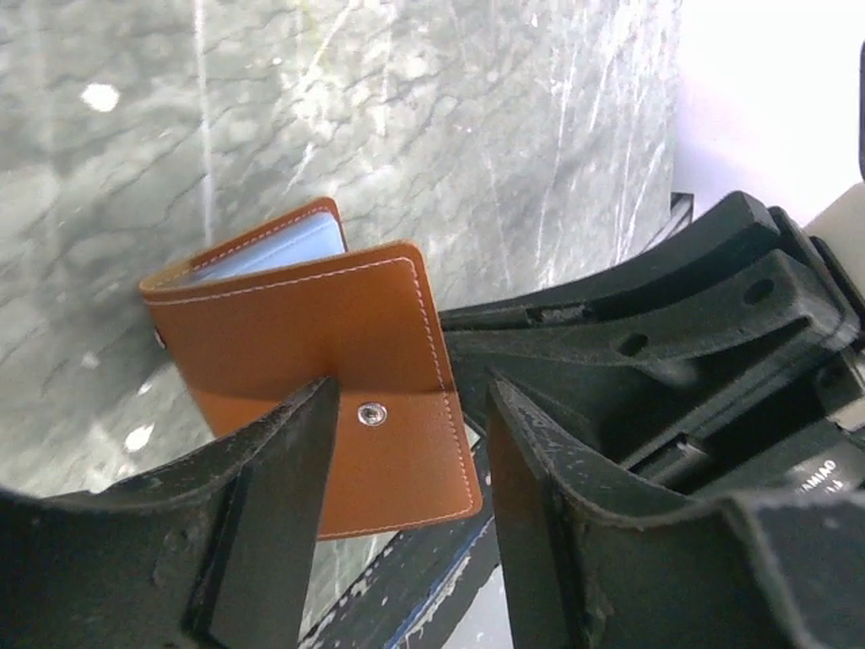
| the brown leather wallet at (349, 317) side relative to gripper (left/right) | Left |
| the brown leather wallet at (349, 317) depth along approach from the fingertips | 1 cm |
